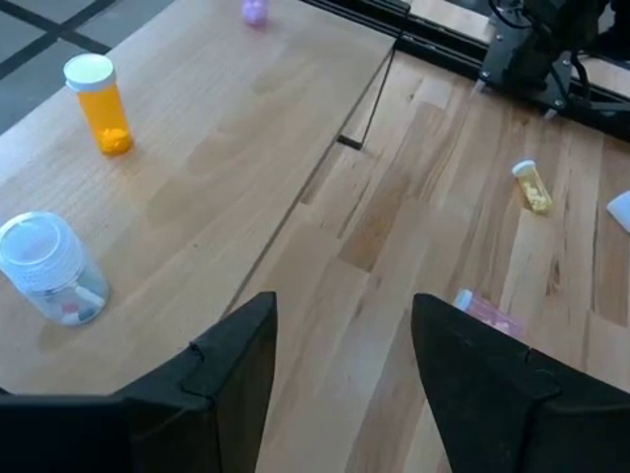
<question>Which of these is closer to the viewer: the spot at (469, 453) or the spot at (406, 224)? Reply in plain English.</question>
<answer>I'd say the spot at (469, 453).</answer>
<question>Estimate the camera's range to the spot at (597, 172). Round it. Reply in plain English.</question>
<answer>Looks like 0.56 m.</answer>
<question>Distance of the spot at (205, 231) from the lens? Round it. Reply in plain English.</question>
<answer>0.27 m or so.</answer>
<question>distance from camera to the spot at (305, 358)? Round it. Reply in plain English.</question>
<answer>Looks like 0.38 m.</answer>
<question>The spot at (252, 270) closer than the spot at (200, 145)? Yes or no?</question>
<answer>yes</answer>
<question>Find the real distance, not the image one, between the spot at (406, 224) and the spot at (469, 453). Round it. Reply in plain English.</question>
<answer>They're about 0.41 m apart.</answer>
